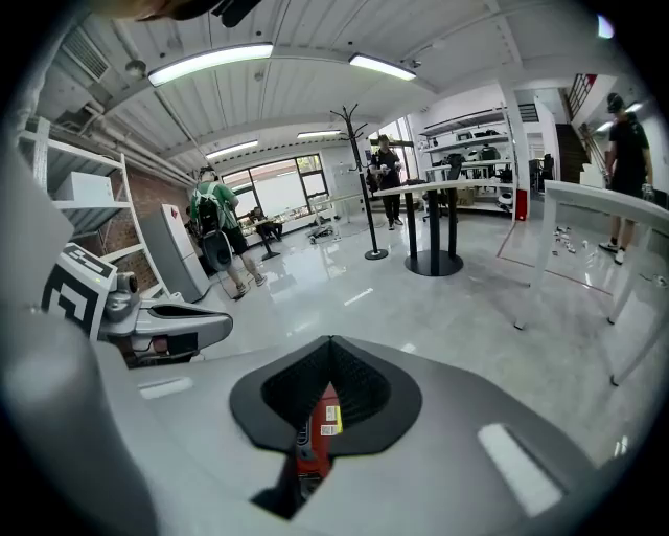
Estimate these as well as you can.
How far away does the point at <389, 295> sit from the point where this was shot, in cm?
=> Approx. 115.1 centimetres.
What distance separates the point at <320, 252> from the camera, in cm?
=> Approx. 251.1 centimetres.
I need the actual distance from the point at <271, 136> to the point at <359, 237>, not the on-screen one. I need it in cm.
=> Approx. 364.7 centimetres.
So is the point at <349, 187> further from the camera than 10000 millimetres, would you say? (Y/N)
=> N.
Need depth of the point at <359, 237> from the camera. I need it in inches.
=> Approx. 108.8 inches.
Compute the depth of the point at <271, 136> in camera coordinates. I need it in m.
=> Approx. 3.361 metres.
